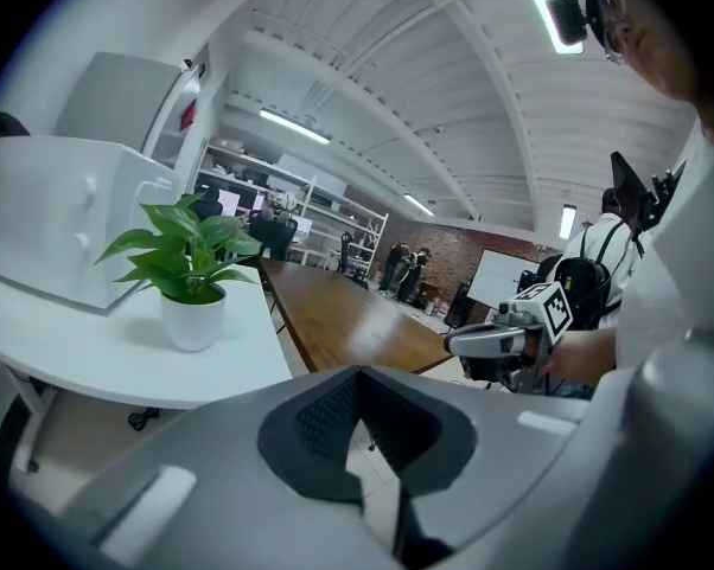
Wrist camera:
Input: What's the distance to pixel (435, 257) from the camera position?
a. 9.32 m
b. 3.39 m
c. 4.75 m
d. 6.65 m
Output: c
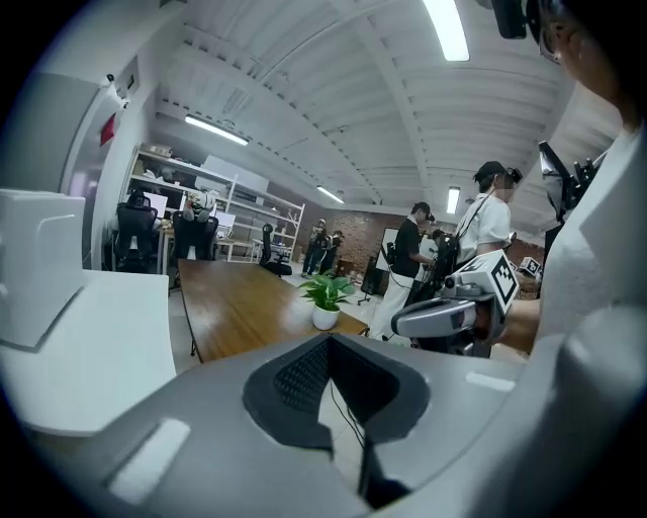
Input: What's the distance to pixel (357, 188) from the camera position?
a. 4.33 m
b. 2.68 m
Output: a
